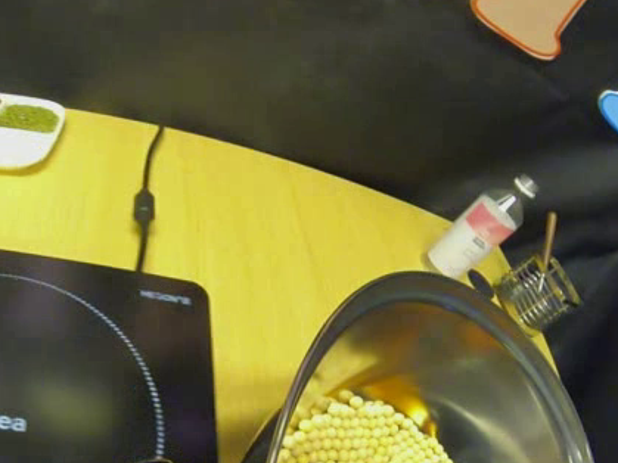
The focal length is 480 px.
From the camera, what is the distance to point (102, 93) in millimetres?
424

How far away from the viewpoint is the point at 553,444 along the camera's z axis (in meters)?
0.24

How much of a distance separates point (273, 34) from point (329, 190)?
186 millimetres

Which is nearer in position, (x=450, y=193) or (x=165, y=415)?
(x=165, y=415)

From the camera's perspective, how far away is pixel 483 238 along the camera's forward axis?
45.6cm

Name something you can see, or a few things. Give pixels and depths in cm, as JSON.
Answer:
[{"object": "steel pot", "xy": [484, 409], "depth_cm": 25.0}]

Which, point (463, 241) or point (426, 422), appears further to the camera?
point (463, 241)

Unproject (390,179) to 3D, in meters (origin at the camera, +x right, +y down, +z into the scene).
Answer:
(0.102, -0.076, 0.581)

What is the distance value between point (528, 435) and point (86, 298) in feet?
0.91

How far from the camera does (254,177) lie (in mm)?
433

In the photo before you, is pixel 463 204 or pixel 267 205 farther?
pixel 463 204

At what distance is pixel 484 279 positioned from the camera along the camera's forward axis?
0.54 m

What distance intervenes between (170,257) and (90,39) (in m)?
0.27

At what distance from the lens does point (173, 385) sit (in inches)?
8.42

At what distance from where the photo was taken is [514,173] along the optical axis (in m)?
0.60

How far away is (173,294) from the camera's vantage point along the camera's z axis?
264 millimetres

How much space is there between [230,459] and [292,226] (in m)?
0.24

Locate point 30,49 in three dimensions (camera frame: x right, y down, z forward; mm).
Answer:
(-235, -220, 369)
